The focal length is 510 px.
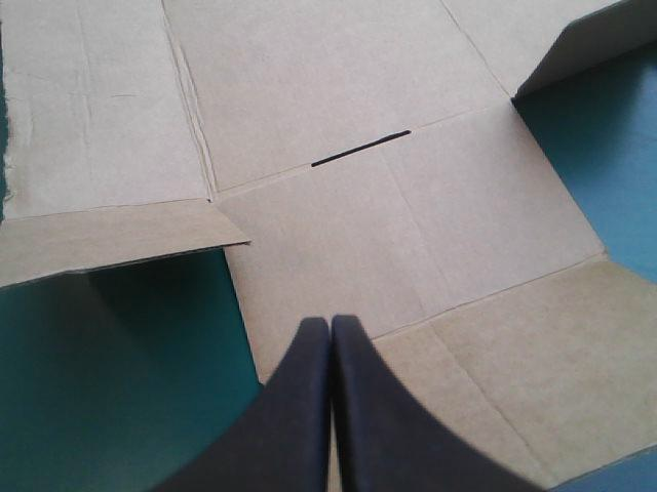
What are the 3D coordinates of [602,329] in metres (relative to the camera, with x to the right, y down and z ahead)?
(0.123, 0.048, 0.228)

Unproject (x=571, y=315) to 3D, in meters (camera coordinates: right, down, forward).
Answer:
(0.112, 0.043, 0.232)

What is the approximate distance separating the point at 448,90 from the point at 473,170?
2.16 inches

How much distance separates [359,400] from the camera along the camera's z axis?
81 millimetres

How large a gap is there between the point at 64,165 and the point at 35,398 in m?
0.130

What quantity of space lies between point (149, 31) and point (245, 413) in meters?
0.321

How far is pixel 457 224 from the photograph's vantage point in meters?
0.257

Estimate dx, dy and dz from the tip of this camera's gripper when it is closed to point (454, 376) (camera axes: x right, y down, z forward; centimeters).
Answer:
(5.6, 3.8, 10.6)

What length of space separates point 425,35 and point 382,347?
193 mm

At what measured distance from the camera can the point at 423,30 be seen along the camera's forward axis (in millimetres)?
315

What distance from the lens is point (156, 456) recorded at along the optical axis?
8.84 inches

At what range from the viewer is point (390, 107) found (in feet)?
0.962

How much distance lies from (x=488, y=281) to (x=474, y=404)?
2.23 inches

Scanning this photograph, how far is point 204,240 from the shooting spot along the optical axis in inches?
8.50

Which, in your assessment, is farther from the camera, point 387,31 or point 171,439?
point 387,31

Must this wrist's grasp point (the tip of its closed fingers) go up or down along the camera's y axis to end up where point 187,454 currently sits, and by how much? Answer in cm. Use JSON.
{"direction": "down", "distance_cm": 7.1}

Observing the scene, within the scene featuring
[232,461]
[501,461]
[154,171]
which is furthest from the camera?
[154,171]

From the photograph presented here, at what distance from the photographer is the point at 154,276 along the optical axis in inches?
10.30

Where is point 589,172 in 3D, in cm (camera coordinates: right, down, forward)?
(13.5, -2.5, 26.1)

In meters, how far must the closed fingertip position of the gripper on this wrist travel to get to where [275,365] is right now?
0.124

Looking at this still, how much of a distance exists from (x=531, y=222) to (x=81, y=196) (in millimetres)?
242

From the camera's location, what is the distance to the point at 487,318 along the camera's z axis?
0.235 meters

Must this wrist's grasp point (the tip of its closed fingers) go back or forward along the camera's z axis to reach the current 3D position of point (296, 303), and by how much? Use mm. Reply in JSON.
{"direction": "forward", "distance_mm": 128}

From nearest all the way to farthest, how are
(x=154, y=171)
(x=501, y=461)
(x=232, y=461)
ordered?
(x=232, y=461) < (x=501, y=461) < (x=154, y=171)

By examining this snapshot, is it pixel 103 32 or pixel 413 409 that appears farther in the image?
pixel 103 32

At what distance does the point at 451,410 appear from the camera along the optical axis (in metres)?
0.220

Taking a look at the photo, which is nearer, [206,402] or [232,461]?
[232,461]
